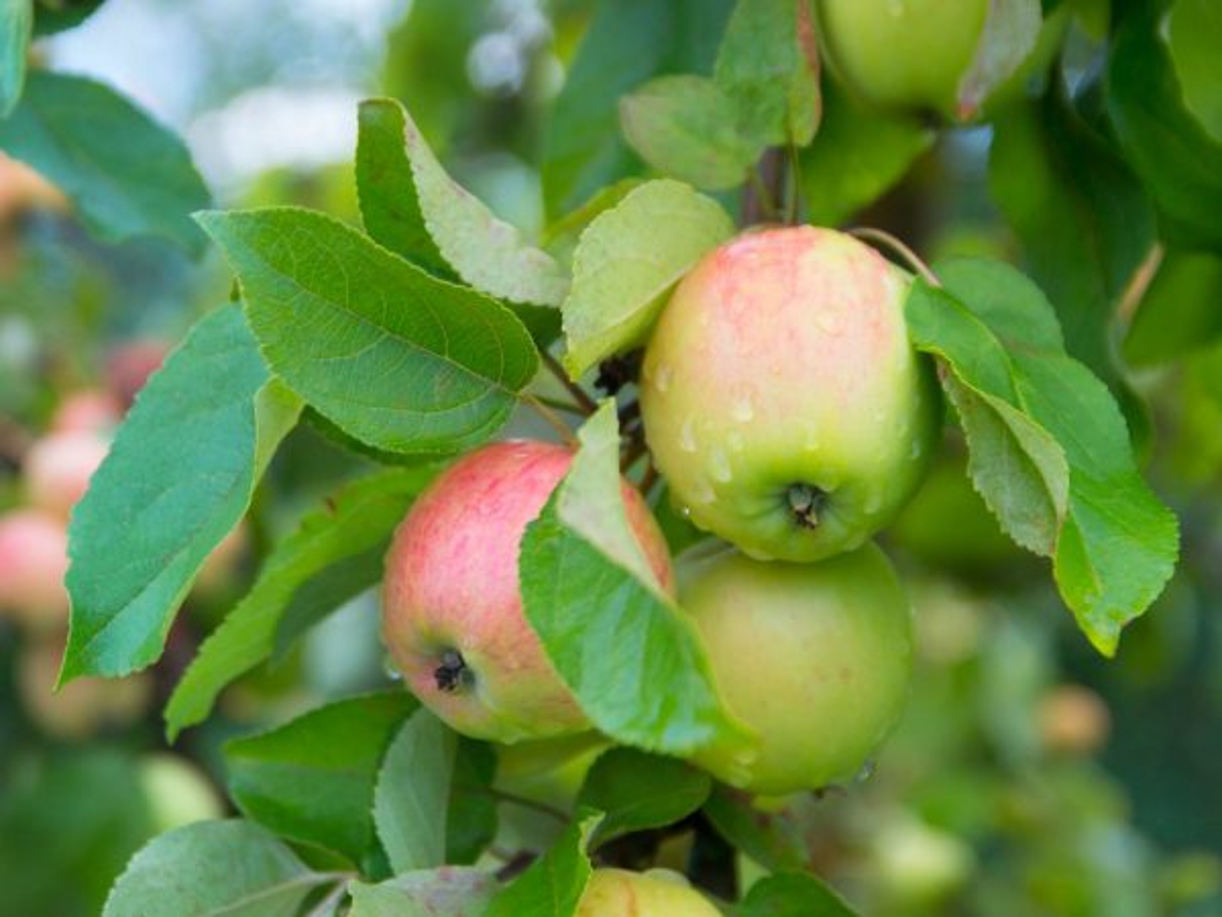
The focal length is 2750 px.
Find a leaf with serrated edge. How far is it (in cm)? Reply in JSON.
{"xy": [172, 494], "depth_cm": 58.2}
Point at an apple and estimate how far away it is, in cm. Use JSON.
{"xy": [789, 394], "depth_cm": 55.2}
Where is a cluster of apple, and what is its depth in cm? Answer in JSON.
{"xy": [750, 475], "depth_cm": 55.8}
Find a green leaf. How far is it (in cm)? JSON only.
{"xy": [1045, 445], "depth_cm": 53.8}
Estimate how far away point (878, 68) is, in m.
0.645
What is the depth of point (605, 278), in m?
0.567
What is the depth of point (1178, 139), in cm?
65.0
